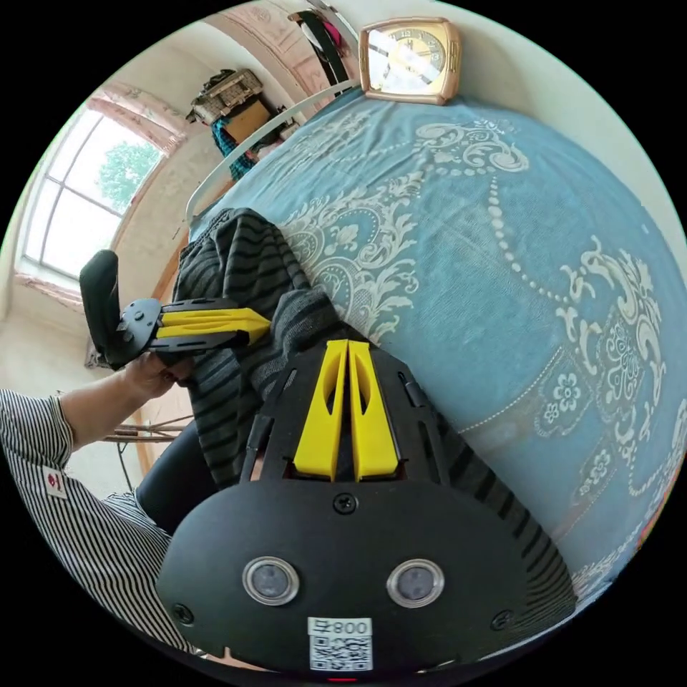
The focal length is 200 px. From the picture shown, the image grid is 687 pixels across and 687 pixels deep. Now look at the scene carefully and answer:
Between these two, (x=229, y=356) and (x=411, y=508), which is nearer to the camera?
(x=411, y=508)

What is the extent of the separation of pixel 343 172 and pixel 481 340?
1.008ft

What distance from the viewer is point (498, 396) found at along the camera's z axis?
12.6cm

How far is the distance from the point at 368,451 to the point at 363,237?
213 mm

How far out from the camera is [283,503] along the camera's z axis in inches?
1.70

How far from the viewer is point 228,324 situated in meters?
0.157

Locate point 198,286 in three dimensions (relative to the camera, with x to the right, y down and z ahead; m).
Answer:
(-0.210, -0.091, 0.234)

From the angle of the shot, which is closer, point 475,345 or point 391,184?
point 475,345

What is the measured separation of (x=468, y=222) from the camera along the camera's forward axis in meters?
0.157

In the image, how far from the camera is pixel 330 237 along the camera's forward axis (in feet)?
0.726

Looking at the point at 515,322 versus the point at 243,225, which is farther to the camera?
the point at 243,225

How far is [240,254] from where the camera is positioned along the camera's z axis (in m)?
0.207

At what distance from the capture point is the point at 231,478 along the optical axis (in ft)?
0.581

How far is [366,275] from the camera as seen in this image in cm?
19.3

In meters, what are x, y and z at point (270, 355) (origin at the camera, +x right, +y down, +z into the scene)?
(-0.069, 0.005, 0.178)

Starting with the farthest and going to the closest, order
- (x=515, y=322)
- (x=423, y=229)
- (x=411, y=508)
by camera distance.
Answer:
1. (x=423, y=229)
2. (x=515, y=322)
3. (x=411, y=508)

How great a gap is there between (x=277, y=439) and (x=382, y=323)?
13.7 cm

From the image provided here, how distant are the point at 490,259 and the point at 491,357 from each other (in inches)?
3.56

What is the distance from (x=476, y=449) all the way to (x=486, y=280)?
0.461 ft

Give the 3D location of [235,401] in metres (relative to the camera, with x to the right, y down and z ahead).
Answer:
(-0.123, 0.058, 0.202)

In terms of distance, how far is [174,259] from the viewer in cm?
168.5

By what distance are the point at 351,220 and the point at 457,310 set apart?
0.164 meters

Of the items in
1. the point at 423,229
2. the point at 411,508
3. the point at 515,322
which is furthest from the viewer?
the point at 423,229
